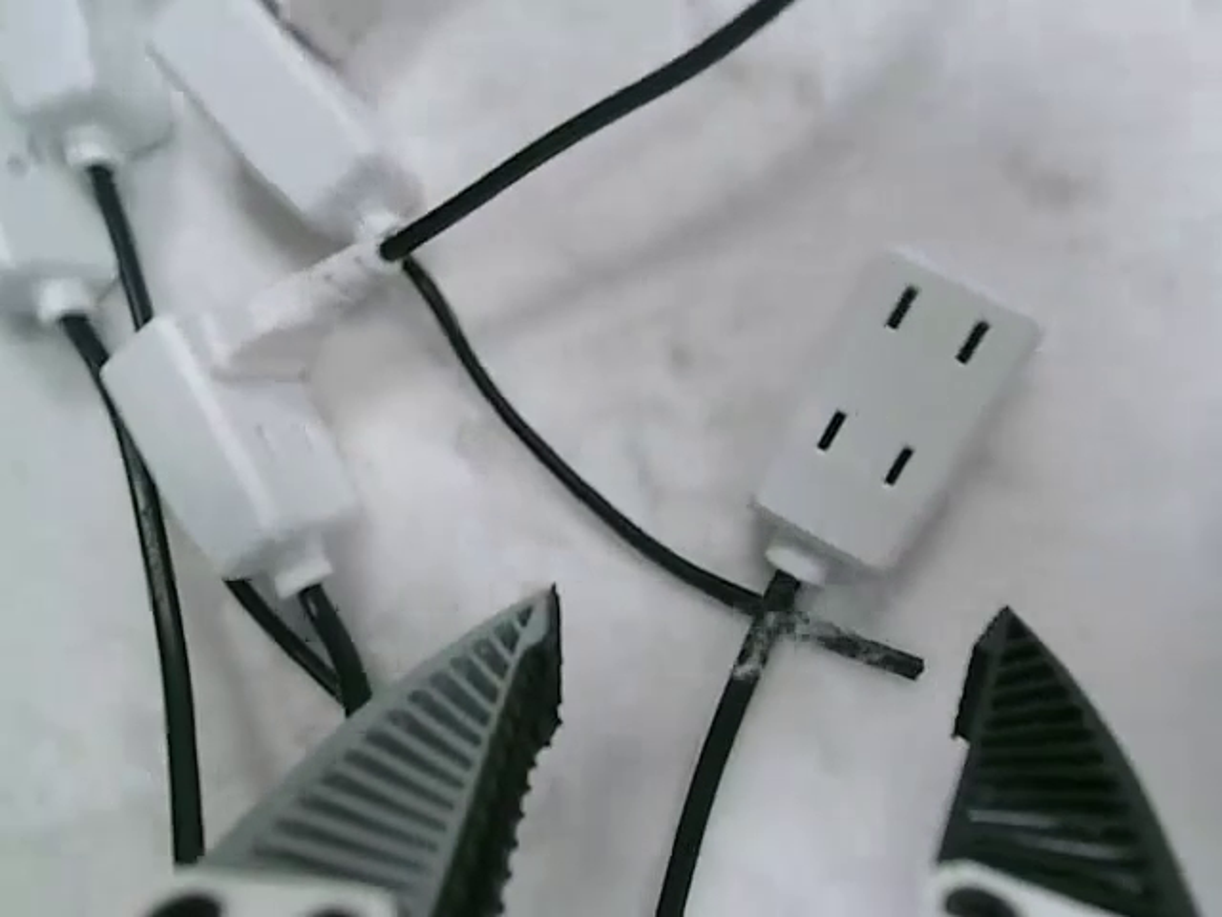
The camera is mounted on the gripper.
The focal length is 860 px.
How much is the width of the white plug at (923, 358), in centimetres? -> 2.5
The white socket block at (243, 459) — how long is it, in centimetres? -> 5.5
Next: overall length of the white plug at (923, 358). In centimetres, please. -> 5.5
